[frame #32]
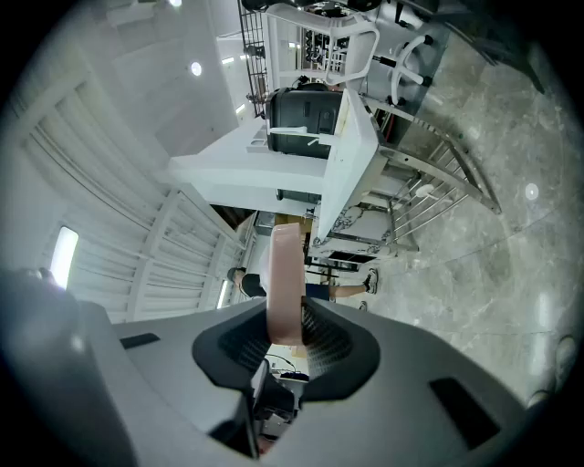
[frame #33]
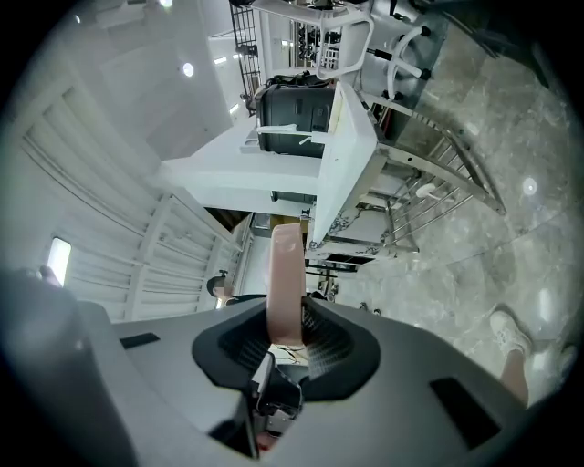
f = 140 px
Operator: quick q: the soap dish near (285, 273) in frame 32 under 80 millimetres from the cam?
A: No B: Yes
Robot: A
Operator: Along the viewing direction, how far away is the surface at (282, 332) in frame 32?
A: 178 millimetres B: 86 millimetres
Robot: B
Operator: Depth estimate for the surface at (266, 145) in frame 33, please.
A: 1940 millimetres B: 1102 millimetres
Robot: B
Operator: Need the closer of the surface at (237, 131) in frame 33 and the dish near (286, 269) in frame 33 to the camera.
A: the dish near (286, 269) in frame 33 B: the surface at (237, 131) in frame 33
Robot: A
